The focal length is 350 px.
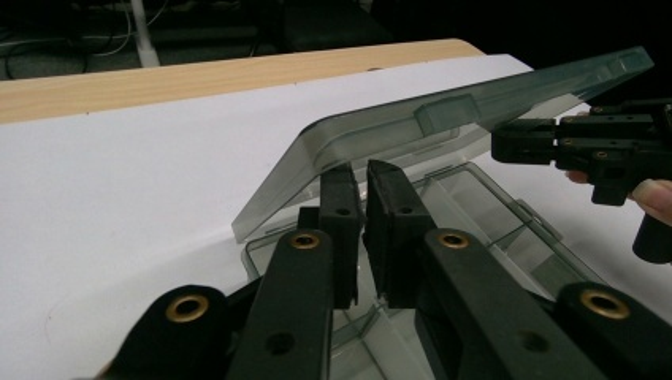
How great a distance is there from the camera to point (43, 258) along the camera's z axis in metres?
0.205

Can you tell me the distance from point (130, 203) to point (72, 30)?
5.246ft

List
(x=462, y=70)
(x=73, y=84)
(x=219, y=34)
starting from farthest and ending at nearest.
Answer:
(x=219, y=34), (x=462, y=70), (x=73, y=84)

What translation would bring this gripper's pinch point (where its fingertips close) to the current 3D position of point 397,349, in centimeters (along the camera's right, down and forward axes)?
(2.1, 8.0, 6.4)

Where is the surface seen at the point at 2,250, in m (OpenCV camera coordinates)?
(-0.199, 0.036, 0.204)

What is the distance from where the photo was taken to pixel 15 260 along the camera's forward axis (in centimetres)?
20.1

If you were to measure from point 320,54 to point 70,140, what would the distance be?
320 mm

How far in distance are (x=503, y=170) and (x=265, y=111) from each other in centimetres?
24.7

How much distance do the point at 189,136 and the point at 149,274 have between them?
5.17 inches

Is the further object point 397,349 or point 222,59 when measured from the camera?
point 222,59

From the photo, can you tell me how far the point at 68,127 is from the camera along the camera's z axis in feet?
0.912

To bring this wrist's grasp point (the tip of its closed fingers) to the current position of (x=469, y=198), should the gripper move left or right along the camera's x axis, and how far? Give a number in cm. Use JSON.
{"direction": "right", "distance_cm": 9.4}

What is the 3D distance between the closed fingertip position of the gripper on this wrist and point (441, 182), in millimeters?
168

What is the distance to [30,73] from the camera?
4.009 feet

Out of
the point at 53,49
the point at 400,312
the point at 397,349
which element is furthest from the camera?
the point at 53,49

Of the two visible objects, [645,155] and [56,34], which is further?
[56,34]

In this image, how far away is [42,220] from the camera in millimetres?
221

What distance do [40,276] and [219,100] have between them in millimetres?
205

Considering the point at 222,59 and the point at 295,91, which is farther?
the point at 222,59

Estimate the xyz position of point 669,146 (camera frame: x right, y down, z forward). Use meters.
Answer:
(0.190, -0.025, 0.194)

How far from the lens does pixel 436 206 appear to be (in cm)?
25.6

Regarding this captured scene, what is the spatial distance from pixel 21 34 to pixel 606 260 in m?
1.855

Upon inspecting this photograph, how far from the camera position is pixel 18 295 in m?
0.189

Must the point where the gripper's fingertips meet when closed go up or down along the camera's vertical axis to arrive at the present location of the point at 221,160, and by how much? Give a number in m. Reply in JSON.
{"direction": "up", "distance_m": 0.027}

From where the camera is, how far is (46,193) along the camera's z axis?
234 mm

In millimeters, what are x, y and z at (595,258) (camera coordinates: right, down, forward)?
(222, 59, 292)

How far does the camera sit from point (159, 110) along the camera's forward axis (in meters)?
0.313
